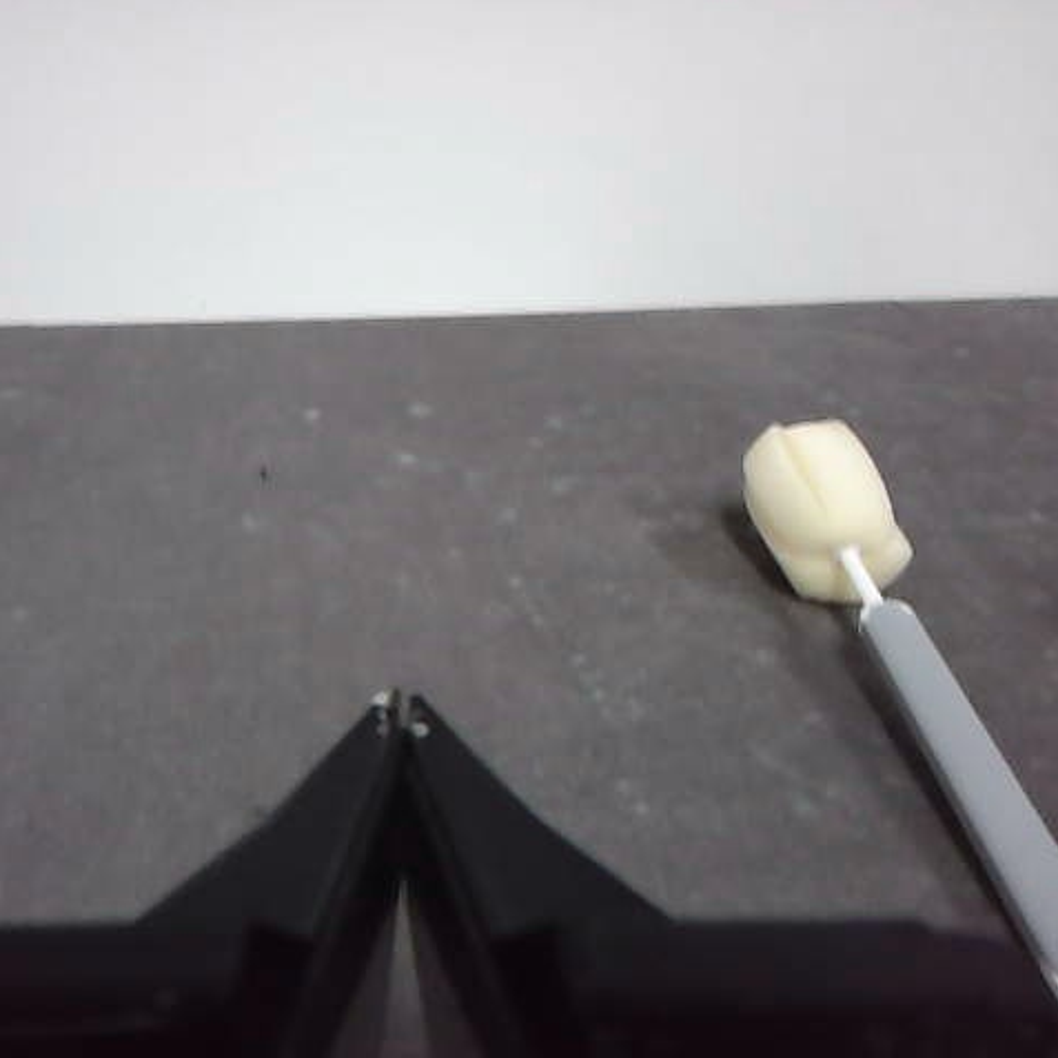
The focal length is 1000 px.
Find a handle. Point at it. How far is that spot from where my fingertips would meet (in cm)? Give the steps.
Where the fingertips would meet: pixel (400, 730), depth ~ 13.3 cm
Handle: pixel (1036, 881), depth ~ 27.3 cm
Forward = object depth - fingertip depth = 27.3 - 13.3 = 14.0 cm
Right of the fingertips ~ 17.2 cm
Down from the fingertips ~ 6.9 cm
Distance = sqrt(forward**2 + right**2 + down**2) = sqrt(14.0**2 + 17.2**2 + 6.9**2) = 23.2 cm
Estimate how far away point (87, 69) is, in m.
0.683
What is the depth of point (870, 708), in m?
0.357
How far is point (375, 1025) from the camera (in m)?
0.125
